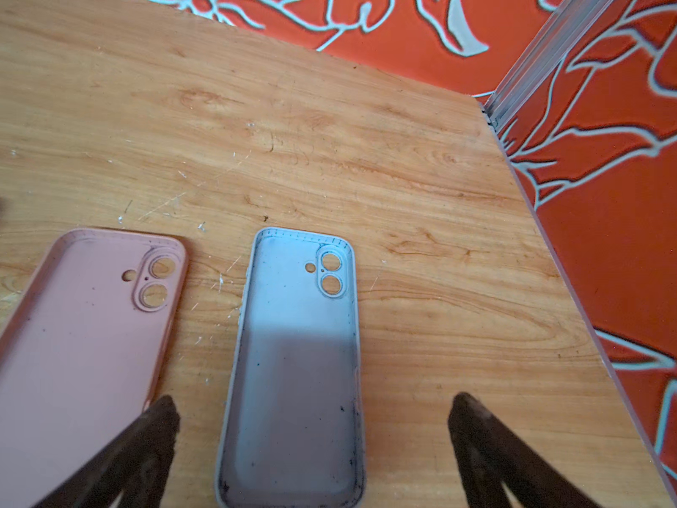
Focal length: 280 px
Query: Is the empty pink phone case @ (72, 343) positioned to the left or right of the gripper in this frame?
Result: left
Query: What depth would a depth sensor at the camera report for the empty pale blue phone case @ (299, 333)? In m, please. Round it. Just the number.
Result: 0.18
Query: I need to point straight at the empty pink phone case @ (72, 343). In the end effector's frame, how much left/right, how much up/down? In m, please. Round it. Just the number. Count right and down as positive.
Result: (-0.12, 0.02)
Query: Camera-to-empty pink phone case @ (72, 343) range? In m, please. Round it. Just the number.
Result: 0.15
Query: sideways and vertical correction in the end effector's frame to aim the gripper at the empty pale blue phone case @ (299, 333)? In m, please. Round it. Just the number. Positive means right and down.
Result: (-0.01, 0.04)
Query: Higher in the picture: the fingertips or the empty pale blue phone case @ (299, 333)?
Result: the empty pale blue phone case @ (299, 333)
